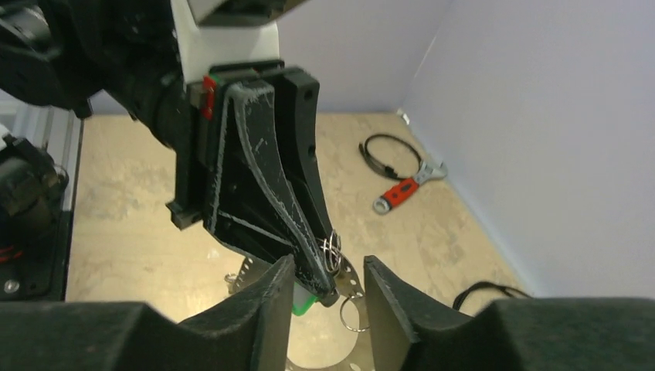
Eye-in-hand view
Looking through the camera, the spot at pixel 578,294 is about 58 cm away.
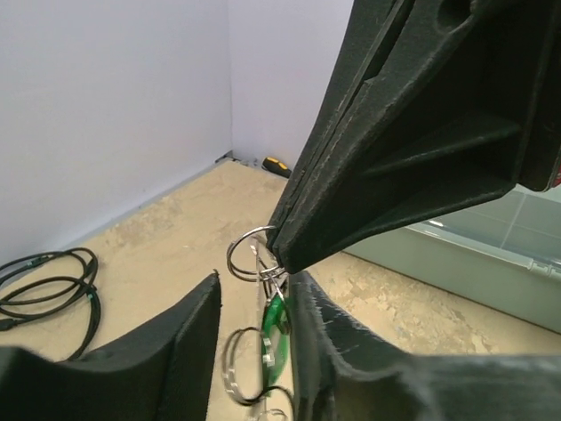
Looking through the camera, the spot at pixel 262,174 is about 85 cm away.
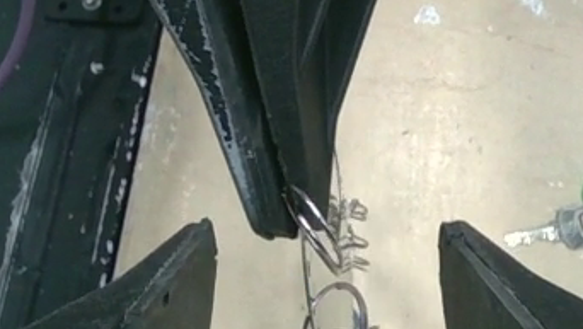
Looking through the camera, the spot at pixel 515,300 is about 10 cm away.
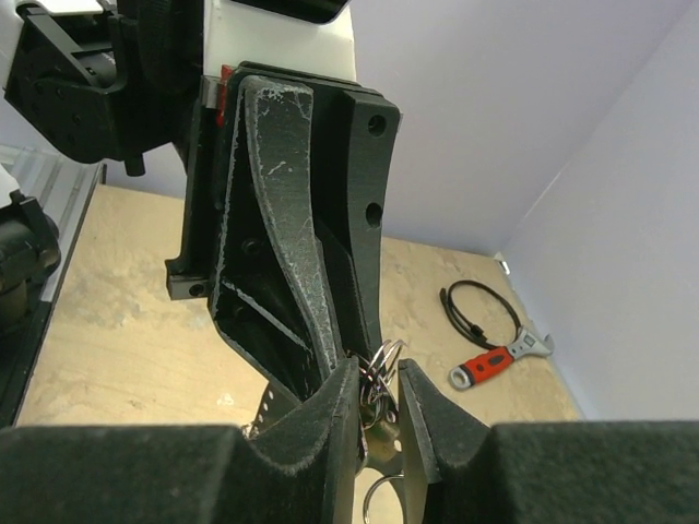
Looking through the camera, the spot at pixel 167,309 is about 58 cm away.
